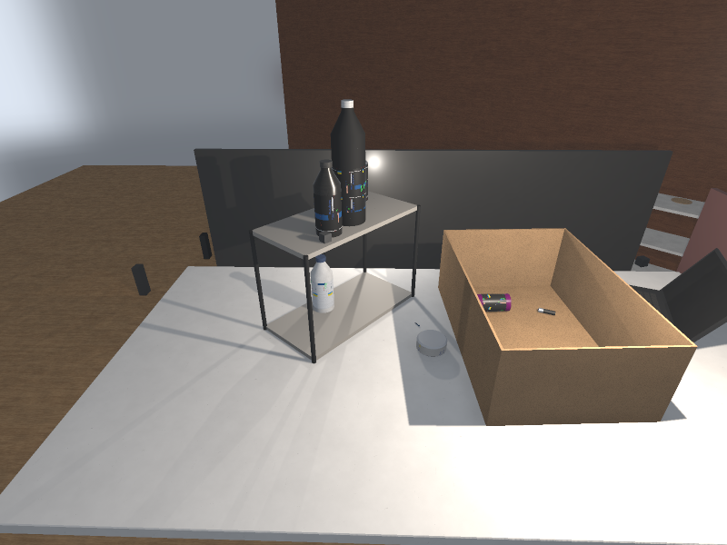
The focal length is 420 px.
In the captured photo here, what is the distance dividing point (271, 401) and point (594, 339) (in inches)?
36.06

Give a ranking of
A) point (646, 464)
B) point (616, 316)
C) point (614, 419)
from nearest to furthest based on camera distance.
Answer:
1. point (646, 464)
2. point (614, 419)
3. point (616, 316)

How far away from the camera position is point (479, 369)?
994 millimetres

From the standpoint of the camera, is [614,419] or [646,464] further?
[614,419]

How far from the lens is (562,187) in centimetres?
171.0

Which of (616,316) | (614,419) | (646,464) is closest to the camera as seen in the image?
(646,464)

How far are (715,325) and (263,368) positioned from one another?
1.19m

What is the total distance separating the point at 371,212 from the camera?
1.22m

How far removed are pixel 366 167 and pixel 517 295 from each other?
0.67 metres

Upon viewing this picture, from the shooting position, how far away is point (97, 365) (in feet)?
7.44

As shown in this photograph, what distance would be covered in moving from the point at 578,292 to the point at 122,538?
5.790 feet

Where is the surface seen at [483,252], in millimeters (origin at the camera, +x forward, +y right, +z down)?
(1400, 399, -68)

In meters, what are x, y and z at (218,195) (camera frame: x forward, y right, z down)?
(1.770, -0.612, -0.324)

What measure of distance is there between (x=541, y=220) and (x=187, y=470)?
5.181ft

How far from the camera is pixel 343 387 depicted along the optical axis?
105.5 cm

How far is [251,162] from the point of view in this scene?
1.70 meters

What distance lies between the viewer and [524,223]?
179.2 cm

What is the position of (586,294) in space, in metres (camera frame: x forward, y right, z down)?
(1.243, 0.662, 0.066)

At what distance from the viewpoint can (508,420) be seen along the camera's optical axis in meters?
0.94

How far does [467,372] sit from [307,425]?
43.4 centimetres

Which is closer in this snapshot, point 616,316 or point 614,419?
point 614,419

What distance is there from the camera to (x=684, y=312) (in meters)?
1.24

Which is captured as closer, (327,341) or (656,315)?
(656,315)
